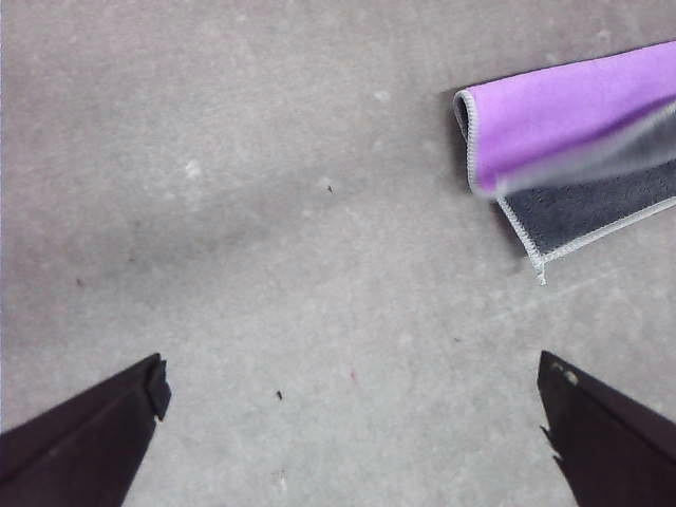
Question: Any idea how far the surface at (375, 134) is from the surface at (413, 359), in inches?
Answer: 6 in

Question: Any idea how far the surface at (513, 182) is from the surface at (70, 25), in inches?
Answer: 11 in

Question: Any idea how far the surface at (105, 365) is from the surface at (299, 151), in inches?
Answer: 6 in

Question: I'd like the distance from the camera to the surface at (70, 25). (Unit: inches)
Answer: 11 in

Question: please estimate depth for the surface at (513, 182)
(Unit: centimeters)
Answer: 31 cm

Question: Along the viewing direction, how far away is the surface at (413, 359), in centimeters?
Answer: 29 cm

